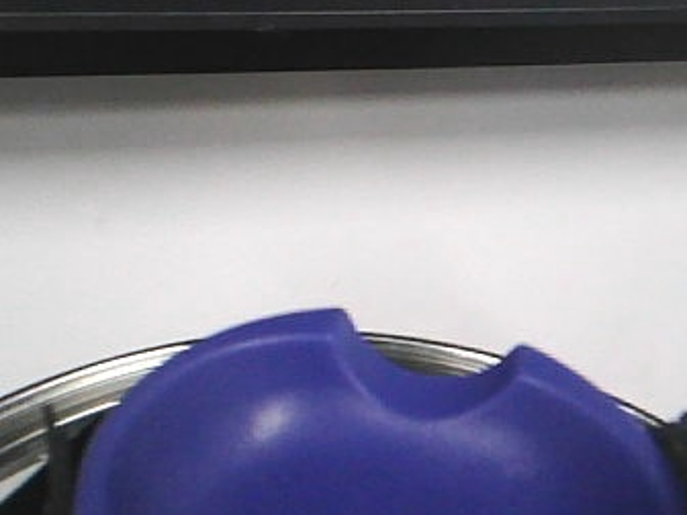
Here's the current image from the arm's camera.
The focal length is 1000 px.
1. Say the depth of the spot at (121,117). (in m) Reply in plain English.
About 0.419 meters.
2. Find the depth of the spot at (277,413). (in m) Reply in plain English.
0.114 meters, roughly.
3. What's the camera's distance to the spot at (291,403), in m? Reply in plain English.
Roughly 0.115 meters.
4. How far are the spot at (403,17) and the spot at (182,283) from each other, in m? Reply in plain English.
My estimate is 0.161 meters.
5. I need the actual distance from the spot at (1,195) to the spot at (277,413), not the on-screen one. (in m) Reply in plain English.
Just about 0.334 meters.
